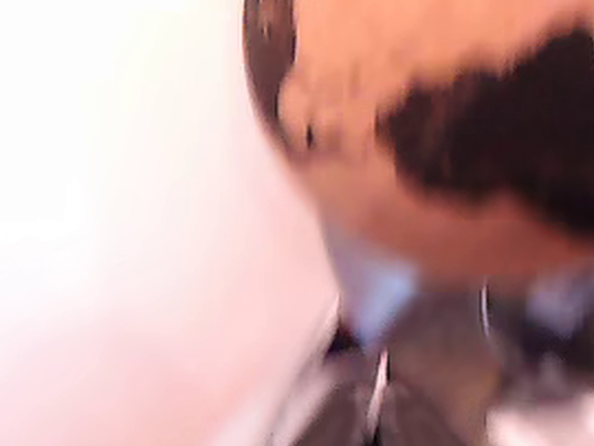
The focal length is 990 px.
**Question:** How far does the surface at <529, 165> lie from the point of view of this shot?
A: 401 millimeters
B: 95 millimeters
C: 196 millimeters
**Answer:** A

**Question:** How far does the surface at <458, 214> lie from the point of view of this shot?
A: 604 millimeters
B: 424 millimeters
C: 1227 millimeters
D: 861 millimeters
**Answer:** B

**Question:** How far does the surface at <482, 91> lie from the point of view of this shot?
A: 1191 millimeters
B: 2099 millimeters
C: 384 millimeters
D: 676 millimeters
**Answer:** C

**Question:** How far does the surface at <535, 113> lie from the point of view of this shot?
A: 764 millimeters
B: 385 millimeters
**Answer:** B

